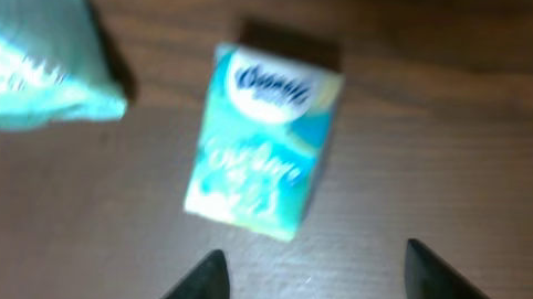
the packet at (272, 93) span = 7 centimetres
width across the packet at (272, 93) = 5 centimetres
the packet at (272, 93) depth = 14 centimetres
